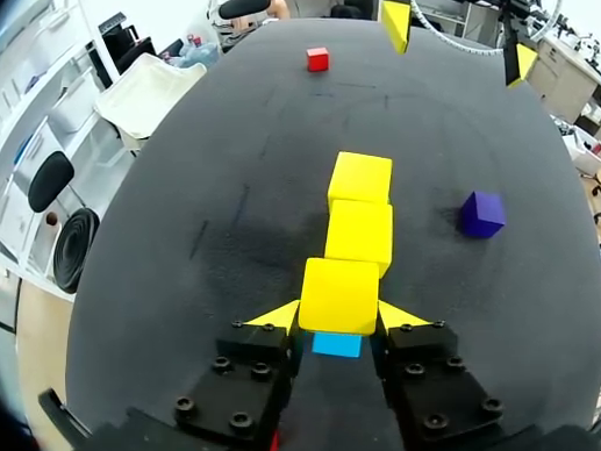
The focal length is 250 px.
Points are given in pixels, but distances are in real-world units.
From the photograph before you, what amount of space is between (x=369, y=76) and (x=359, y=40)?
0.169 meters

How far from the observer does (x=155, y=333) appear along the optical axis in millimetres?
190

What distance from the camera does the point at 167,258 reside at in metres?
0.223

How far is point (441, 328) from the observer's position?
0.076 meters

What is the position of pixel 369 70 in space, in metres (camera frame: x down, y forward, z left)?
(-0.249, 0.324, -0.102)

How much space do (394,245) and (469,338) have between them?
0.106 metres

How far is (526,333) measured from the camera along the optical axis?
0.135m

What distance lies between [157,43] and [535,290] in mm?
2598

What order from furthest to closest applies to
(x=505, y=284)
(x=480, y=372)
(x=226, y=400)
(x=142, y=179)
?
(x=142, y=179), (x=505, y=284), (x=480, y=372), (x=226, y=400)

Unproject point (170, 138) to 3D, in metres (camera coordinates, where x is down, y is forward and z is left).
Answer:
(-0.122, 0.309, 0.196)

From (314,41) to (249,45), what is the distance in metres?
0.150

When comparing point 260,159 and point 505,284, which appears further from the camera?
point 260,159

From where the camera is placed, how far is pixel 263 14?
140.1 centimetres

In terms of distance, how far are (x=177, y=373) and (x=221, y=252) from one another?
0.124 m

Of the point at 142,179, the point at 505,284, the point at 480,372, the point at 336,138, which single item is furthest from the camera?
the point at 142,179

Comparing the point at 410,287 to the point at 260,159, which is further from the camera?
the point at 260,159

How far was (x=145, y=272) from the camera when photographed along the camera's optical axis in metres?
0.219

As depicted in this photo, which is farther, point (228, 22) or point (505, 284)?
point (228, 22)

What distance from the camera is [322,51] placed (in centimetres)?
31.0

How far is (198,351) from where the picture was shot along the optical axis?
7.06 inches

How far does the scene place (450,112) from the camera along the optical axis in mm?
261

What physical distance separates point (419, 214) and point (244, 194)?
17.0 cm

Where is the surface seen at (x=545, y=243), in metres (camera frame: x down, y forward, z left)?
(0.026, 0.164, -0.261)
